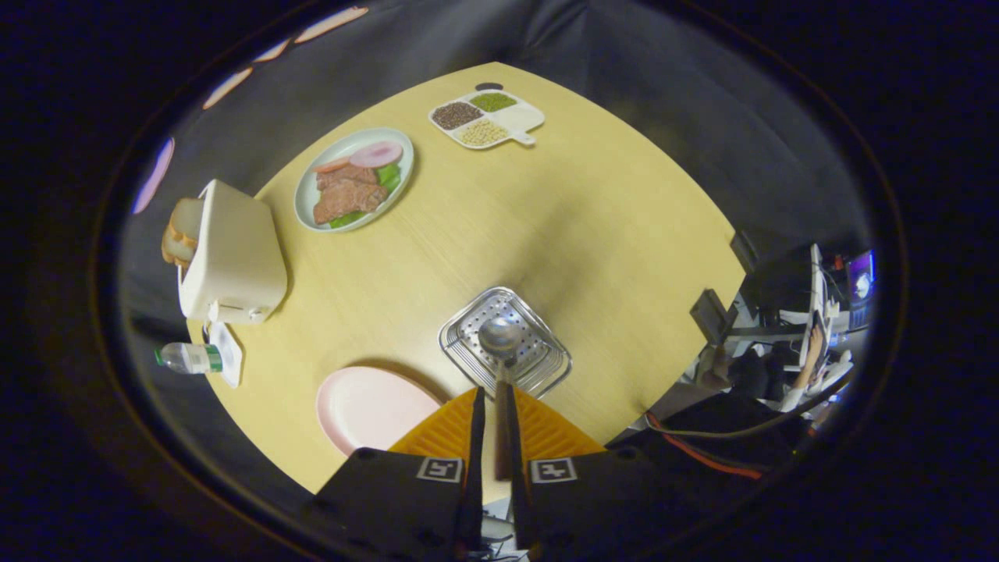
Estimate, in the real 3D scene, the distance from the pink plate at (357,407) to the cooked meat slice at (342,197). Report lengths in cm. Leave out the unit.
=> 31.3
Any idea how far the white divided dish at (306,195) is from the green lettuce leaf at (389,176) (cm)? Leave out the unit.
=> 15.5
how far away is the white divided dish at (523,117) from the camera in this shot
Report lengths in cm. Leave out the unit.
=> 32.1
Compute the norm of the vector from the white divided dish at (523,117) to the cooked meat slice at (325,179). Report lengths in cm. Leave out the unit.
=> 32.7
